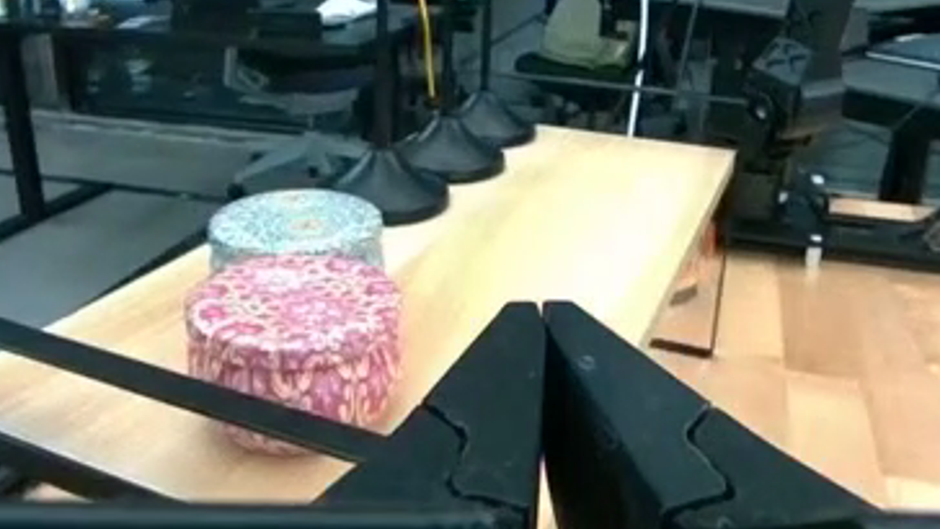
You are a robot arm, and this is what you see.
What's the distance from my viewpoint to the pink tin at 290,316?
Options: 14.3 in | 9.2 in
9.2 in

Planning a pinch grasp on the pink tin at 290,316: how wide is it?
Options: 2.5 in | 5.1 in
2.5 in

